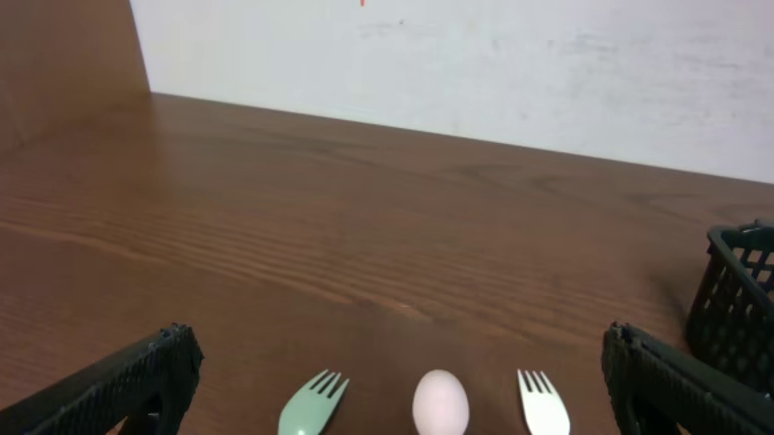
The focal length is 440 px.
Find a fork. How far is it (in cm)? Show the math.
Location: (546, 407)
Edge pixels: (524, 407), (559, 398)
Span in pixels = √((559 − 524)² + (407 − 398)²) = 36 px
True span ≈ 2.3 cm
Depth = focal length × true span ÷ span in pixels = 440 × 2.3 ÷ 36 = 28.1 cm
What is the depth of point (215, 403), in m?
0.26
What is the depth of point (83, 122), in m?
0.59
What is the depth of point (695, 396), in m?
0.07
